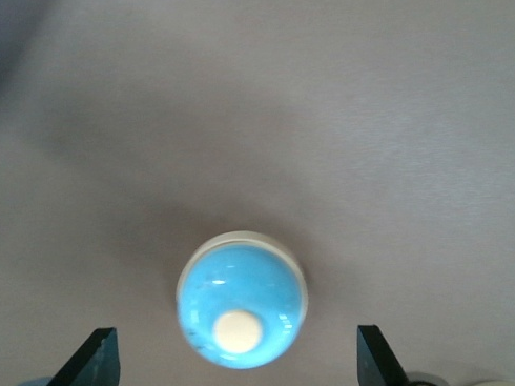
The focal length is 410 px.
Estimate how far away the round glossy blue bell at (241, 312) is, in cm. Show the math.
Physical size ≈ 6.3 cm
Endpoints: (241, 231), (241, 368)
Size in the image = 368 - 231 = 137 px
Distance from the camera = focal length × physical size / size in the image = 410 × 6.3 / 137 = 18.9 cm
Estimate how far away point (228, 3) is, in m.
0.19
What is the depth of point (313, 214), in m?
0.21
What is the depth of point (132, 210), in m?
0.21
